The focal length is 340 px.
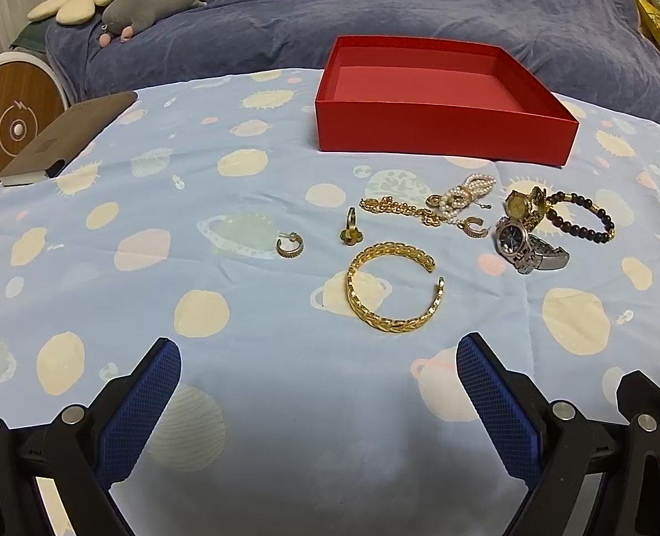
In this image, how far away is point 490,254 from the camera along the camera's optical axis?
0.685 feet

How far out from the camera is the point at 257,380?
163mm

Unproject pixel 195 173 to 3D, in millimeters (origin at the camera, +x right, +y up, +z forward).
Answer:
(-118, 81, 277)

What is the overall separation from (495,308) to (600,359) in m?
0.079

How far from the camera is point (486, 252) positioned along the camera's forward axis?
20.9cm

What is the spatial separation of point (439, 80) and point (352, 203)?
10.97 inches

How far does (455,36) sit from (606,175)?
63.9cm

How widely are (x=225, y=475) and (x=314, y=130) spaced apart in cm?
29.1

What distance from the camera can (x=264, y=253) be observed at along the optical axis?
0.216 metres

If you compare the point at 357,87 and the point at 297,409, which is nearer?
the point at 297,409

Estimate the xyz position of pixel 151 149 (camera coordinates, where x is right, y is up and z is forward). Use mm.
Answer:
(-188, 122, 312)

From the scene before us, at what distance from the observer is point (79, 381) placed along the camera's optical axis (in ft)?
0.518

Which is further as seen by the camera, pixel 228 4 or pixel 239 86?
pixel 228 4

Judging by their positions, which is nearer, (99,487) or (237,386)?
(99,487)

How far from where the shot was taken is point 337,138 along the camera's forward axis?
274mm

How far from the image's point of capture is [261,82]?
407 millimetres

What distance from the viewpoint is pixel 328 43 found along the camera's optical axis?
73.0 centimetres

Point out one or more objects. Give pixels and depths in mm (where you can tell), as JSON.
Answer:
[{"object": "gold cuff bracelet", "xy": [393, 285]}, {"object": "small hoop earring", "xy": [290, 244]}, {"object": "light blue tablecloth", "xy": [236, 355], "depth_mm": 172}, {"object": "gold ring", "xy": [349, 227]}, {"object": "brown notebook", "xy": [70, 138], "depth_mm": 331}, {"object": "pearl bracelet", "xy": [466, 193]}]
